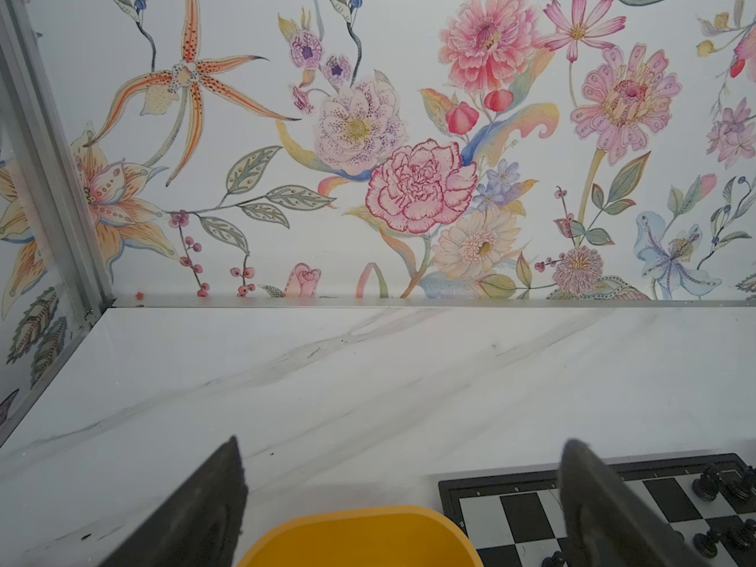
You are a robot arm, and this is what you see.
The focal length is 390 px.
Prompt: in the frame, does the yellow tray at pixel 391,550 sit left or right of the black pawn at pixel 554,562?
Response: left

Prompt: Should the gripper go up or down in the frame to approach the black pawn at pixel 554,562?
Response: down

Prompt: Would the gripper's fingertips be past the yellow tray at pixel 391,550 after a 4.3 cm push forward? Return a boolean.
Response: false

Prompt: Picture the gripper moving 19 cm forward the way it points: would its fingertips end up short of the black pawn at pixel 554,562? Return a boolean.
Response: false

